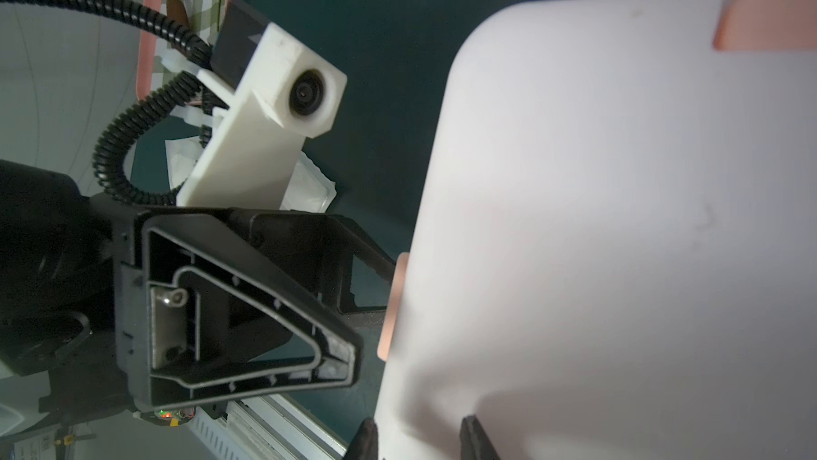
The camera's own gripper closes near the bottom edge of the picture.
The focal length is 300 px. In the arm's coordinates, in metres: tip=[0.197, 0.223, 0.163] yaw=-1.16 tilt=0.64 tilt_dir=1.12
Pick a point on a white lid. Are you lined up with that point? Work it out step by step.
White lid: at (627, 281)
Spot straight below the gripper: (413, 439)
Error right in the image ≈ 0.056 m
Error up in the image ≈ 0.048 m
Image right, in the arm's axes = (cos(yaw), sin(yaw)) = (cos(-1.16), sin(-1.16)) = (0.399, -0.917)
Image up, in the arm's axes = (-sin(yaw), cos(yaw)) = (0.917, 0.399)
Move = error right · image right + error up · image up = 0.056 · (0.399, -0.917) + 0.048 · (0.917, 0.399) = (0.066, -0.032) m
Target = tip + move = (0.197, 0.223) + (0.066, -0.032) = (0.263, 0.191) m
Distance to move = √(0.066² + (-0.032)²) = 0.073 m
Lined up (within 0.02 m)? 0.073 ≥ 0.02, so no
